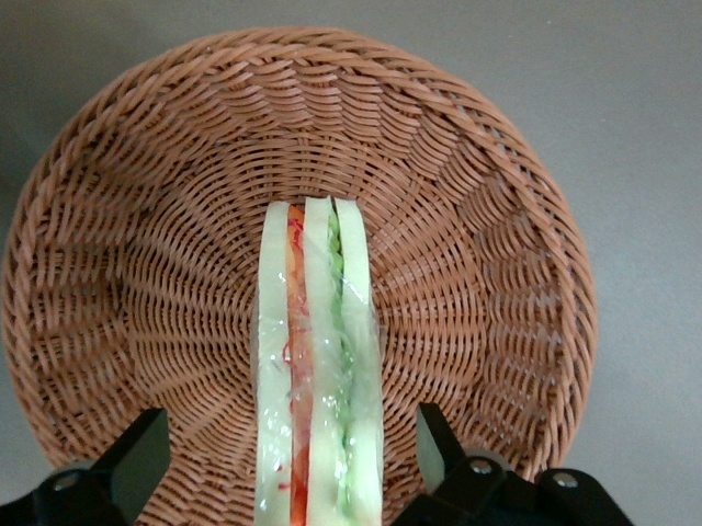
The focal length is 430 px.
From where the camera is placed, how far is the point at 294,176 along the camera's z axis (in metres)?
0.231

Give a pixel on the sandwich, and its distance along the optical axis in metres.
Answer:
[319, 363], 0.165 metres

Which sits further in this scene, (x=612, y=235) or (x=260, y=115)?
(x=612, y=235)

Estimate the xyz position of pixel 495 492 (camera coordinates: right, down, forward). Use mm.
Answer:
(33, 52, 98)

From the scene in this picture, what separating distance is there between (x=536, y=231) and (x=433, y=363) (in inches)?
3.73

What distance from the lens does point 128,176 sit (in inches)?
8.76

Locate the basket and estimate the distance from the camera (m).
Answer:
[133,252], 0.247 m

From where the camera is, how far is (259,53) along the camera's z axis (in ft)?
0.603

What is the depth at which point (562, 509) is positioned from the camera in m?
0.091

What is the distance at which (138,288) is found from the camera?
0.817ft

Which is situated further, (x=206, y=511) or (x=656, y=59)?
(x=206, y=511)

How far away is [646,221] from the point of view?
237 mm

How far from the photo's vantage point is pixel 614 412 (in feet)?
0.841

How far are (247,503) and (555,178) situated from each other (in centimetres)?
26.4

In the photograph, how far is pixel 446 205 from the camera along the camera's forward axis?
0.754 ft

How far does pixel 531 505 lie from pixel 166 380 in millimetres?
223

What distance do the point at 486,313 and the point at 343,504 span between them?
0.133 metres

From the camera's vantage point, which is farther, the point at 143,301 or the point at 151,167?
the point at 143,301

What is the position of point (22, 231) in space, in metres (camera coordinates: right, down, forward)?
(-0.160, -0.018, 0.204)
